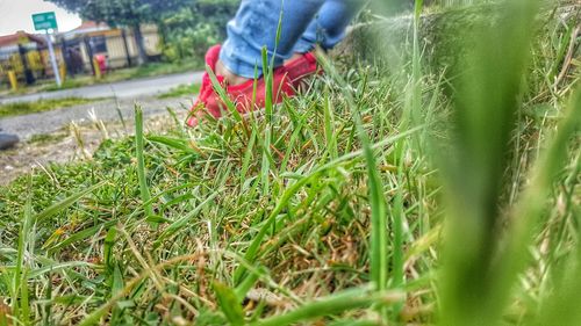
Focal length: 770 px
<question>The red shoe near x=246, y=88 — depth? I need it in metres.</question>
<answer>1.31</answer>
